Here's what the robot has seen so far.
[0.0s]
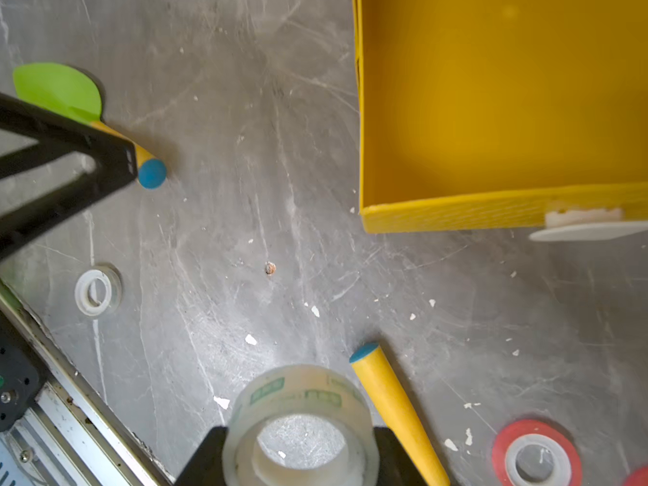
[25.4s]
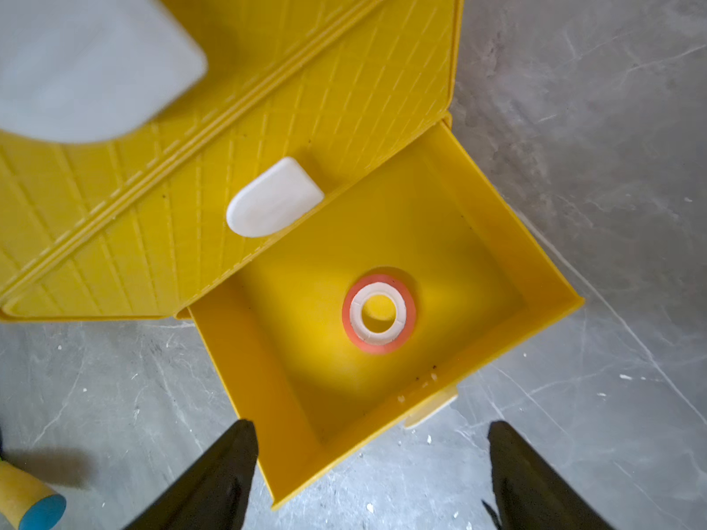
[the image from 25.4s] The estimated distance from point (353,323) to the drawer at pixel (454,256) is 8.4 cm.
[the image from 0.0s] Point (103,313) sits 29.0 cm from the camera.
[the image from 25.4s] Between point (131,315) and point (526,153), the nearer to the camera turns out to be point (131,315).
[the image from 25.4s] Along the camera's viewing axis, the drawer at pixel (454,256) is 21.1 cm out.
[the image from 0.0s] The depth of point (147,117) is 31.1 cm.
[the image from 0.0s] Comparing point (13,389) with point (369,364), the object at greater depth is point (13,389).
